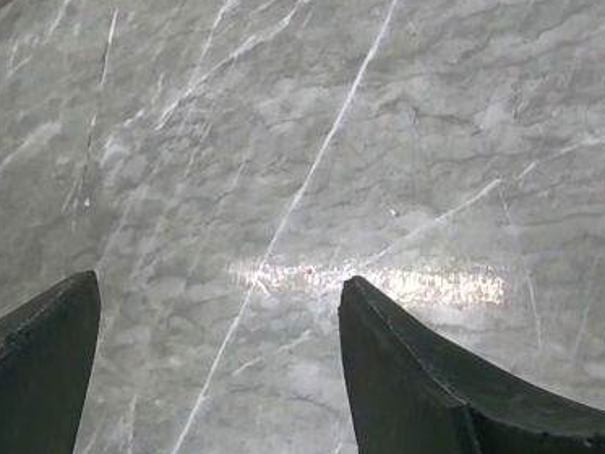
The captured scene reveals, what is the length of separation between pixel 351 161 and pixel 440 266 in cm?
6.7

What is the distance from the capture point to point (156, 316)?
34.3 cm

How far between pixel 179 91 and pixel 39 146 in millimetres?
125

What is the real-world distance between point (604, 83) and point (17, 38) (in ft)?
1.34

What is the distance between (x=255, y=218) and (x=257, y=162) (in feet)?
0.10

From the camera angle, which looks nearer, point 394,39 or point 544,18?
point 544,18

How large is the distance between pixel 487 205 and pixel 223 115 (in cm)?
15.4

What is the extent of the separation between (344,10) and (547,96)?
0.11m

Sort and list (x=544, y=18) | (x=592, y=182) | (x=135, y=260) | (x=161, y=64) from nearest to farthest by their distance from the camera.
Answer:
1. (x=592, y=182)
2. (x=544, y=18)
3. (x=135, y=260)
4. (x=161, y=64)

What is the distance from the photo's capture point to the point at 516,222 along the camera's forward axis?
26.5cm

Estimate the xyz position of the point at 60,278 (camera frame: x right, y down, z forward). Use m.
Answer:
(-0.151, 0.032, 0.387)

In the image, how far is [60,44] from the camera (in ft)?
1.45

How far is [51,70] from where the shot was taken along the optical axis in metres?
0.44

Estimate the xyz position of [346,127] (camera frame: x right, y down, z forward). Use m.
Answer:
(0.021, -0.048, 0.312)

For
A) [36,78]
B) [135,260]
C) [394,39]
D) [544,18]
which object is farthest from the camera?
[36,78]

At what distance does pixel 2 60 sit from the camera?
1.553 ft

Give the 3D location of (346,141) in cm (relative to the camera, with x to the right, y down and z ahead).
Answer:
(2.0, -4.1, 31.0)

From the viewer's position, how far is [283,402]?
11.64 inches

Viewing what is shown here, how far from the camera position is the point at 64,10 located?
1.469 feet

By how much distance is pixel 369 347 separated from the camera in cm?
11.4

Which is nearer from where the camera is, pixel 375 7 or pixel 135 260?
pixel 375 7

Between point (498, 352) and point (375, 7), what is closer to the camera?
point (498, 352)

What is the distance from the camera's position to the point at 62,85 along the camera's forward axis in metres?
0.43
